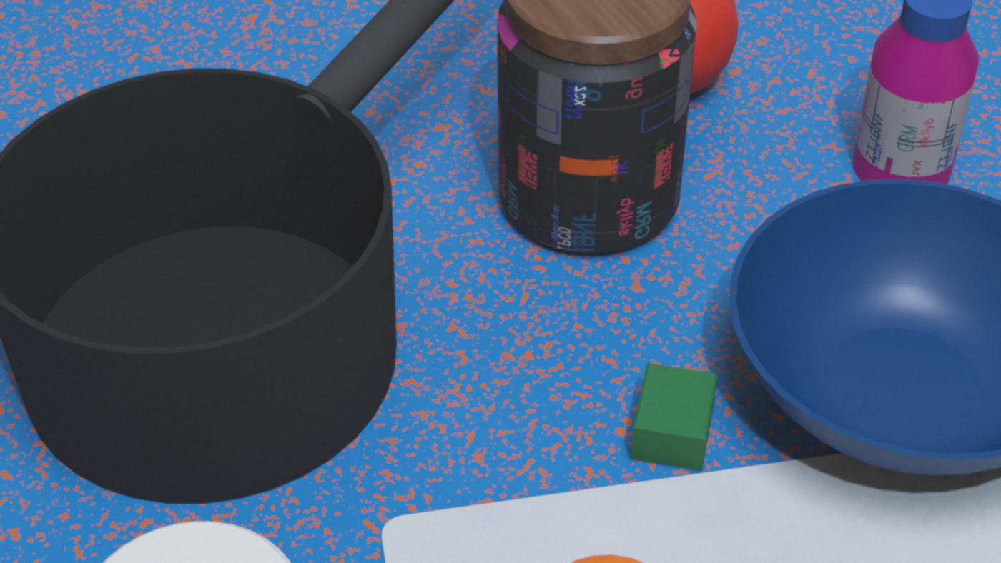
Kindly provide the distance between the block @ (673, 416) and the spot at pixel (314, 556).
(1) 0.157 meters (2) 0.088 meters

1

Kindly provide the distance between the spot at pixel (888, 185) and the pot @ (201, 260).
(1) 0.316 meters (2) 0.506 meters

1

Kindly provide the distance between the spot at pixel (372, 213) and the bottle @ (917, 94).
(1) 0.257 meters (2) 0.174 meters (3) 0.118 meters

1

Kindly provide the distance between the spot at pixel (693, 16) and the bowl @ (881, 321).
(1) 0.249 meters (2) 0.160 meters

2

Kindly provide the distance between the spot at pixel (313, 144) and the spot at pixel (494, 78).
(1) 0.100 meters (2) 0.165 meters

2

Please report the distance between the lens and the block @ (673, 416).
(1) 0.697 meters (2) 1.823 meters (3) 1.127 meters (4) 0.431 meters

1

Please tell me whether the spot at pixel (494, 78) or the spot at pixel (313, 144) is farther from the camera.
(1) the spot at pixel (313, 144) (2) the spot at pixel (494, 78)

2

